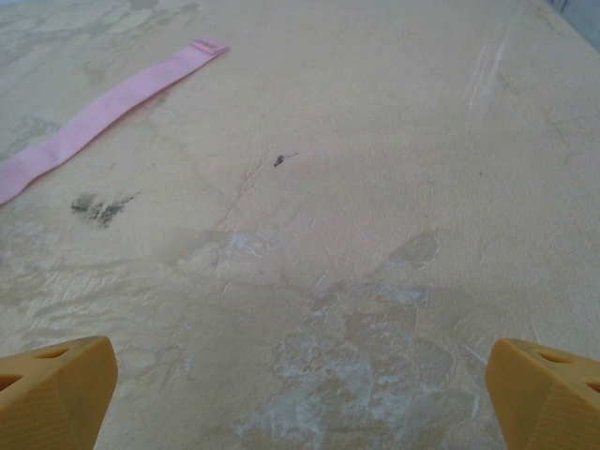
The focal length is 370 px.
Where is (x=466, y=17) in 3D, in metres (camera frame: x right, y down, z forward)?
(0.129, -0.158, 0.281)

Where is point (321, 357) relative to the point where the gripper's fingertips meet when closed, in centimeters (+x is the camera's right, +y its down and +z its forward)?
(0.8, 1.8, 4.9)

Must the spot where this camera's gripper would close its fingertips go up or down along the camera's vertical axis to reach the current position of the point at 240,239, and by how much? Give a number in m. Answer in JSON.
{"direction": "up", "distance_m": 0.026}

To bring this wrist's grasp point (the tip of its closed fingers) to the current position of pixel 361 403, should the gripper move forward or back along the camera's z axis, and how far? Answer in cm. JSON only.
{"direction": "forward", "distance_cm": 3.8}

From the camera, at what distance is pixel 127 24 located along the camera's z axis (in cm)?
30.9

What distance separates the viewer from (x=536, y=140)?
0.661 ft

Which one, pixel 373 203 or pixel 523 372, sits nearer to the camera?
pixel 523 372

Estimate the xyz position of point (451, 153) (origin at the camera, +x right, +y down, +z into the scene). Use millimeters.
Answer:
(84, -38, 200)

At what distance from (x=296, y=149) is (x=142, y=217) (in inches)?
3.56

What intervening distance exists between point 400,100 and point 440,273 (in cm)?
11.9

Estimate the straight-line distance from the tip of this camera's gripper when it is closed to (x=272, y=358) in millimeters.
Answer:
54

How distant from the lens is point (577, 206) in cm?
17.4

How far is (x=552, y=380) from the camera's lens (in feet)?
0.233

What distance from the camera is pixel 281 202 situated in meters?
0.188

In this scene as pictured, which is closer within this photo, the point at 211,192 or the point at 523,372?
the point at 523,372

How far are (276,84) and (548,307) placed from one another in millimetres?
198

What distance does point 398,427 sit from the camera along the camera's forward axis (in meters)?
0.127

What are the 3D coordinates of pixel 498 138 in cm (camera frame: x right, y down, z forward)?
(11.2, -4.7, 20.4)

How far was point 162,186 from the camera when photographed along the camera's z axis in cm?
20.0

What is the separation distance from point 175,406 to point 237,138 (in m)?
0.144

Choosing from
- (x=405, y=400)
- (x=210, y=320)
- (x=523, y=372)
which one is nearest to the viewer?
(x=523, y=372)

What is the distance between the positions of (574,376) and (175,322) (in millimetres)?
135

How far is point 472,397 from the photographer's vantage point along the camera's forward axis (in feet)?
0.429

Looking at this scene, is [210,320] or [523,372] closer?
[523,372]

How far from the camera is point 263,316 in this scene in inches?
6.04

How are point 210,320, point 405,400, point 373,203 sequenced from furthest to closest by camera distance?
1. point 373,203
2. point 210,320
3. point 405,400

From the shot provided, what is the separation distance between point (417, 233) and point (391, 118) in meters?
0.082
